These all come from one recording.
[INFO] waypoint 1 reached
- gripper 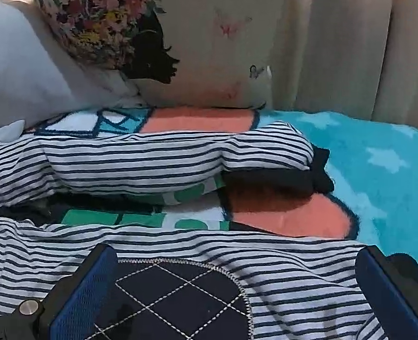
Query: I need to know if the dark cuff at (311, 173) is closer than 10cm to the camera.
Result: no
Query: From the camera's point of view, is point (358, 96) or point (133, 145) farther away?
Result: point (358, 96)
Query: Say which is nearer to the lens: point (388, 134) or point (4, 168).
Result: point (4, 168)
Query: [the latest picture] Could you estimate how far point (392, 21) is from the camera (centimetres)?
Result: about 31.0cm
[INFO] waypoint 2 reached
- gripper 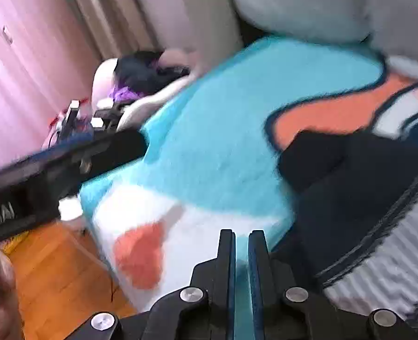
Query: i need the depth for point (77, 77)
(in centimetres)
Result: about 145.0cm
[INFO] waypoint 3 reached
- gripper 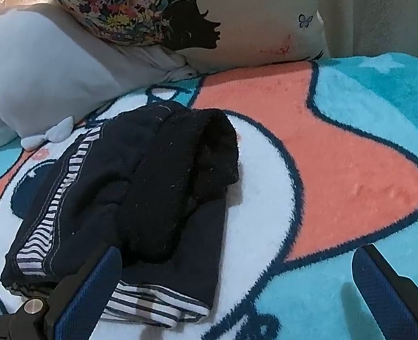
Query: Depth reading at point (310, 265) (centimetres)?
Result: about 15.1cm
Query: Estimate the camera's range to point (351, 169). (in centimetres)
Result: about 19.4cm
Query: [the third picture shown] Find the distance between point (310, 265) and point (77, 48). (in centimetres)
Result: about 34.0cm
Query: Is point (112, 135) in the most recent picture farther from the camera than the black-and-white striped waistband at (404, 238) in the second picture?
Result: yes
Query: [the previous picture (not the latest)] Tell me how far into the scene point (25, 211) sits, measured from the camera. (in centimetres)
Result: about 9.5cm
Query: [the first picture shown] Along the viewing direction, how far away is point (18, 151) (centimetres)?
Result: about 20.2cm
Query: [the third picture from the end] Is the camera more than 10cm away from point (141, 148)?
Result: yes
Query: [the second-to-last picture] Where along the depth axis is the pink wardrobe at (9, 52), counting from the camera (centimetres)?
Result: about 112.6cm
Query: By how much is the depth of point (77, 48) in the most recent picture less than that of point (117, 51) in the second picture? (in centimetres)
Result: 87.7cm
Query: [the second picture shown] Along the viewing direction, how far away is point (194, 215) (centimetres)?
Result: about 21.1cm
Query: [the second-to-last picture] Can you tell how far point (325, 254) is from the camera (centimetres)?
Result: about 13.0cm
